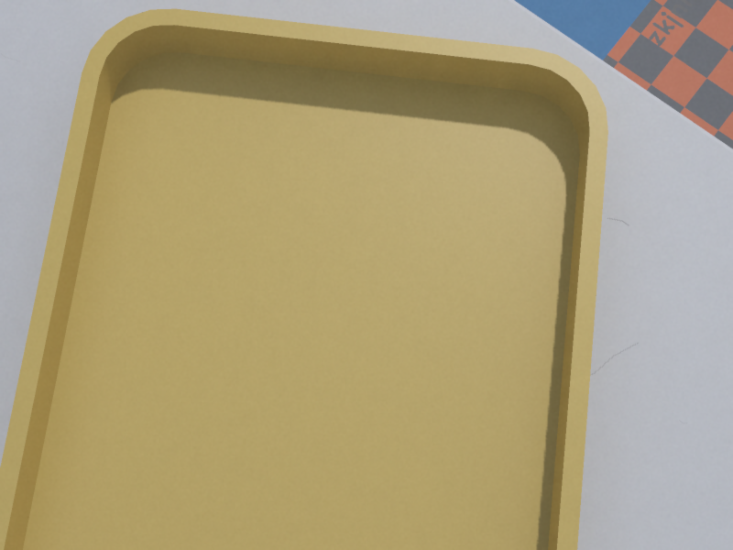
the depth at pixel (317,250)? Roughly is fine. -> 327 mm.
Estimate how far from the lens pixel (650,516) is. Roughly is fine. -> Depth: 310 mm.
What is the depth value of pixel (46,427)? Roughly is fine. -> 313 mm, roughly.
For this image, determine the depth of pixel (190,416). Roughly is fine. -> Maybe 315 mm.
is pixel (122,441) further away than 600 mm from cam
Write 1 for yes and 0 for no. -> 0
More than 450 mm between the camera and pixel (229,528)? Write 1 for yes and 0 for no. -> 0
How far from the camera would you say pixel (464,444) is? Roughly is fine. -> 313 mm from the camera.
